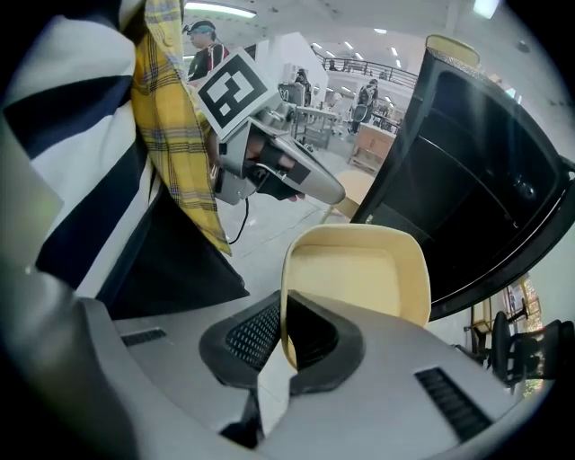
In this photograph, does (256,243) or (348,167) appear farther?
(348,167)

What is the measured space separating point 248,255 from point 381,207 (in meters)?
0.779

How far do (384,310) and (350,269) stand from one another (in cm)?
7.9

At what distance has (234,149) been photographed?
0.110 metres

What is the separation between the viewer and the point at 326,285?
146 mm

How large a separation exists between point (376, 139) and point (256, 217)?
1.828m

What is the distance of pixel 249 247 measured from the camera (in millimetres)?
872

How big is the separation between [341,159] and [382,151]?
655 mm

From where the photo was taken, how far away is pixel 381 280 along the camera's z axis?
14.9 cm

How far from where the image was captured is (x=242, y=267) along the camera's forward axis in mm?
790

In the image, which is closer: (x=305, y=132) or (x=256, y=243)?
(x=256, y=243)

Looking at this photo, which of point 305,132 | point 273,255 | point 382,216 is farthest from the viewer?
point 305,132

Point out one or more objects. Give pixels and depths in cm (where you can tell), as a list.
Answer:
- empty beige container (355, 274): 14.9 cm
- black mini fridge (476, 199)

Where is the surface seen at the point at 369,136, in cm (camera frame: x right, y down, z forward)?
(108.2, -124.3, 145.2)

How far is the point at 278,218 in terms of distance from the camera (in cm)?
104.5

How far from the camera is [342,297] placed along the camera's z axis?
0.144 metres

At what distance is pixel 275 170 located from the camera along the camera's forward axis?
0.429 ft

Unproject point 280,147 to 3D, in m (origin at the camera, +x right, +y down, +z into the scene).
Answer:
(-0.007, -0.075, 0.115)
